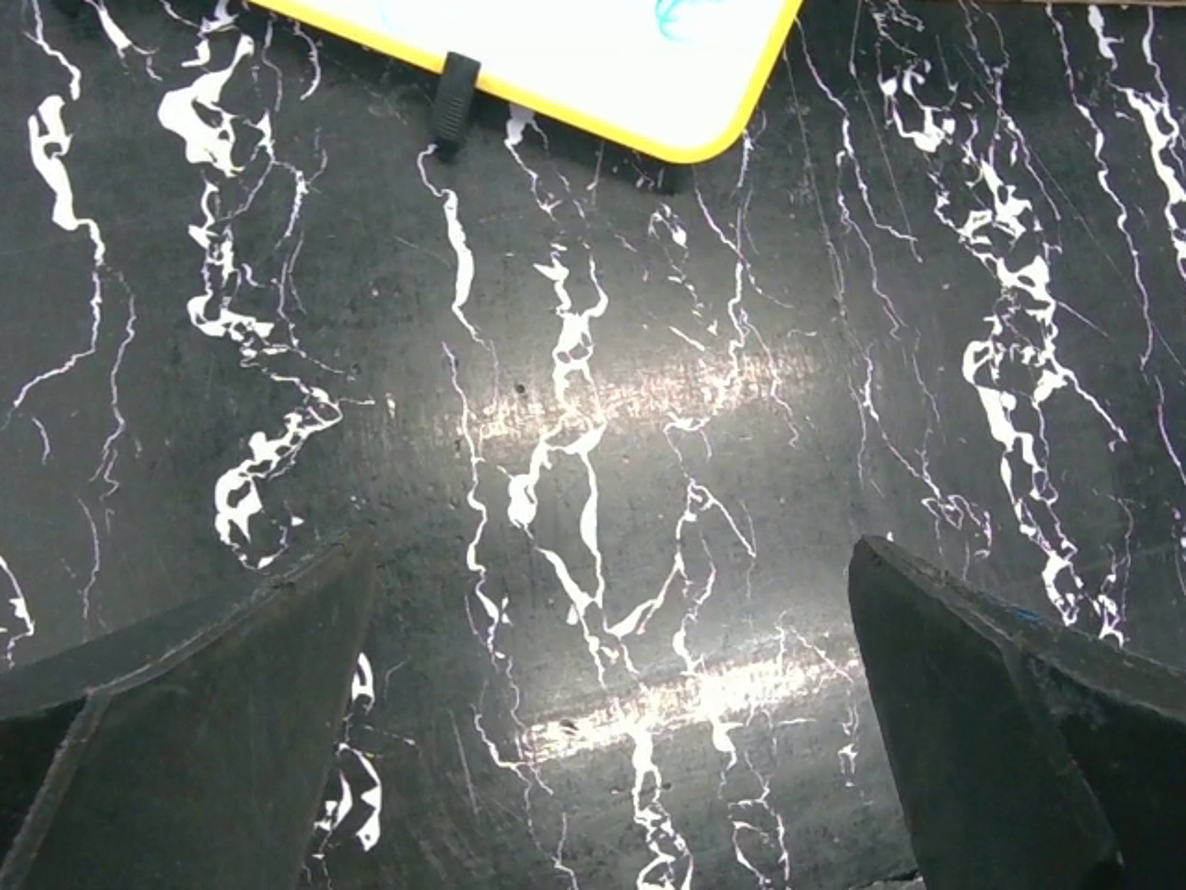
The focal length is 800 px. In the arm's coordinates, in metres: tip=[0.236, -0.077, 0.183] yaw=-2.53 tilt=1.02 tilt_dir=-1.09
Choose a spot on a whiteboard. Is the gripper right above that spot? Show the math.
Whiteboard: pixel (647, 69)
Going straight down, the gripper lands at: (520, 553)
Error right in the image ≈ 0.039 m
Error up in the image ≈ 0.180 m
Image right, in the arm's axes = (cos(yaw), sin(yaw)) = (cos(-2.53), sin(-2.53)) = (-0.819, -0.574)
Image up, in the arm's axes = (-sin(yaw), cos(yaw)) = (0.574, -0.819)
Move = error right * image right + error up * image up = 0.039 * (-0.819, -0.574) + 0.180 * (0.574, -0.819) = (0.071, -0.170) m
Goal = tip + move = (0.236, -0.077) + (0.071, -0.170) = (0.307, -0.247) m
Length of the move = sqrt(0.071^2 + (-0.170)^2) = 0.184 m
Lined up (within 0.02 m)? 0.184 >= 0.02, so no
